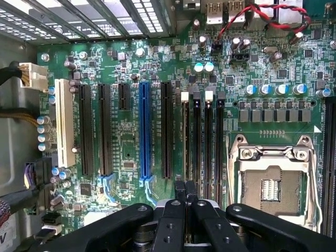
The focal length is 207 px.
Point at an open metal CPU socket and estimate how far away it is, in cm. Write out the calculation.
Position in the image: (270, 183)
Endpoints: (228, 182), (316, 183)
Apparent size = √((316 − 228)² + (183 − 182)²) = 88 px
Actual size ≈ 7.5 cm
Depth = focal length × actual size ÷ apparent size = 207 × 7.5 ÷ 88 = 17.6 cm
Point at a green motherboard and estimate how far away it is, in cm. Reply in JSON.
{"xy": [126, 152], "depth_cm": 20.7}
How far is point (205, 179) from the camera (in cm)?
19.6
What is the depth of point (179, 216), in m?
0.10
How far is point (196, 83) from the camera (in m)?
0.19
